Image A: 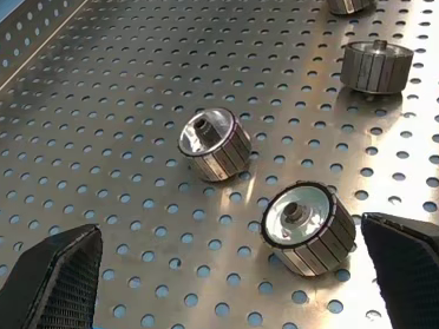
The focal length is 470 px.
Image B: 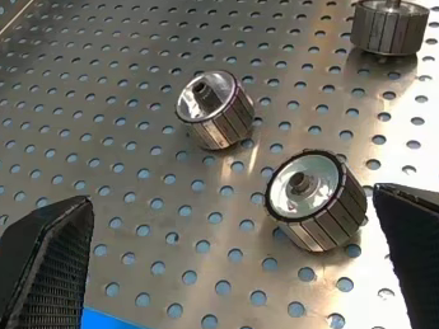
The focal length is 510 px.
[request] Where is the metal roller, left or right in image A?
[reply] right
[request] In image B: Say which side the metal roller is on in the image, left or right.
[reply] right
